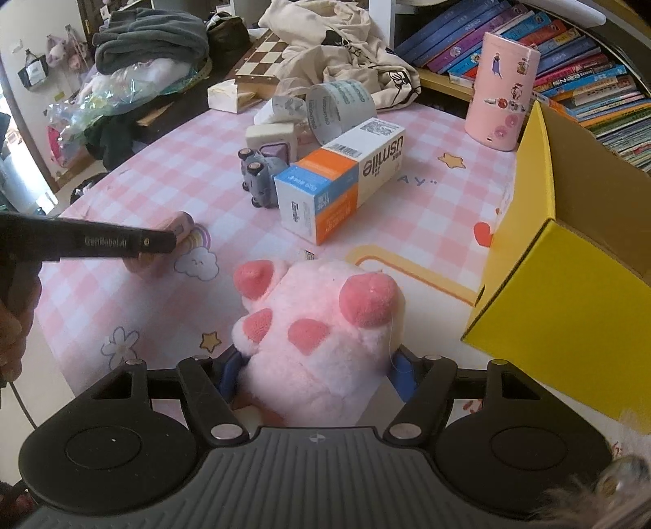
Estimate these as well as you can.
closer to camera (the pink case vs the open yellow cardboard box) - the open yellow cardboard box
lens-to-pink plush paw distance - 105 mm
width of the pink plush paw in scene - 12 mm
